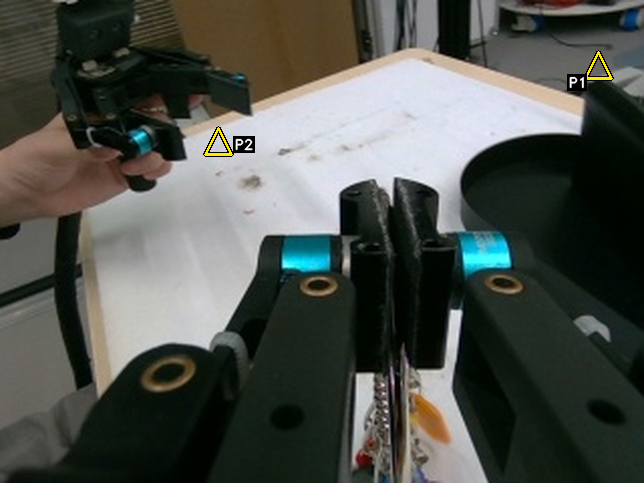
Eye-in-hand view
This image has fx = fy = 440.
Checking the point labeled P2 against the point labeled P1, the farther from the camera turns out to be the point labeled P1.
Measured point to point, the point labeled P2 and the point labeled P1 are 229.6 cm apart.
